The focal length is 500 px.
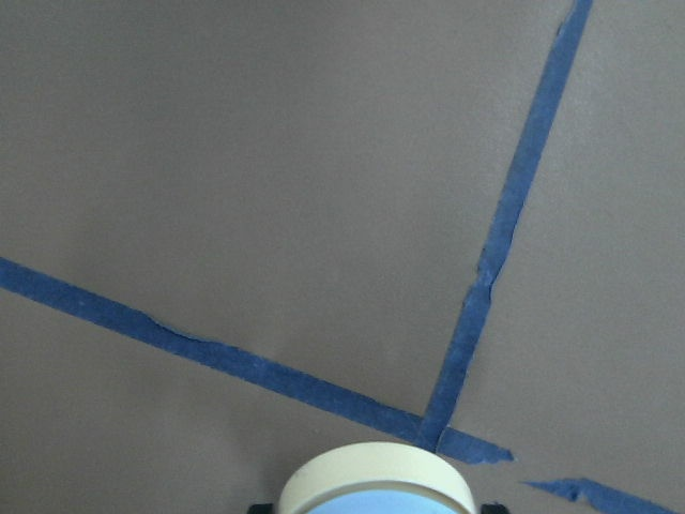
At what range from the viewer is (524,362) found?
18.6 centimetres

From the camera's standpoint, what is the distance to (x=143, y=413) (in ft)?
0.581

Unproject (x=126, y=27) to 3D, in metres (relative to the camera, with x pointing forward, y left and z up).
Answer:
(0.186, 0.081, 0.087)

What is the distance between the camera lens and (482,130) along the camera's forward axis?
0.626 feet

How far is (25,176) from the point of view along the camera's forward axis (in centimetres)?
18.0

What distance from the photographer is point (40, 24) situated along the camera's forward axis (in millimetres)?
185

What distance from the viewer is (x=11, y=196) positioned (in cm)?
18.0

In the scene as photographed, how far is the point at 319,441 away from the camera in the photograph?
18.0cm

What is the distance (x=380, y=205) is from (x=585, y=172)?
0.081 metres

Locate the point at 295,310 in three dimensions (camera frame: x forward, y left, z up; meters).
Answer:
(0.183, 0.017, -0.018)

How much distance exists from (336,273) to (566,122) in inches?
4.20

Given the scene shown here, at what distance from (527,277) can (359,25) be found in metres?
0.116

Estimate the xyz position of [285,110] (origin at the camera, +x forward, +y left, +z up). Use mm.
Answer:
(187, 22, 56)

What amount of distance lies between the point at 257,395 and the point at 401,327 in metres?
0.058

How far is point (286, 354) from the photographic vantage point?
0.181 metres

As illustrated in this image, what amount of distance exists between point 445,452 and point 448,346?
0.039 meters

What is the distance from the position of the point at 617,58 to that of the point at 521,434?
0.493 feet

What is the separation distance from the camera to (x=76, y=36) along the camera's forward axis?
18.5 cm
